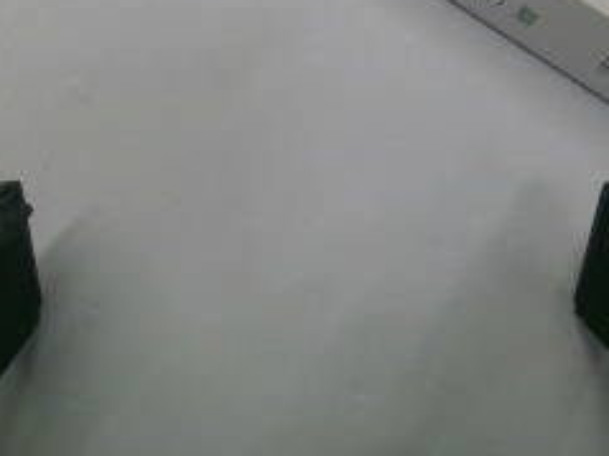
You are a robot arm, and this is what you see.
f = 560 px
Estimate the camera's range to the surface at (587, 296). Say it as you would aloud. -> ten centimetres
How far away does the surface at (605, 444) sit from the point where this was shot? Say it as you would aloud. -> nine centimetres
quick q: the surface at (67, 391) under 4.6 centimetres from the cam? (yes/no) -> no
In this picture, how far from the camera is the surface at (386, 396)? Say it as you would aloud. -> nine centimetres
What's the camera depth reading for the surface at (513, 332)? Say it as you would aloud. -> ten centimetres
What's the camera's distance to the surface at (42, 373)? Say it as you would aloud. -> nine centimetres
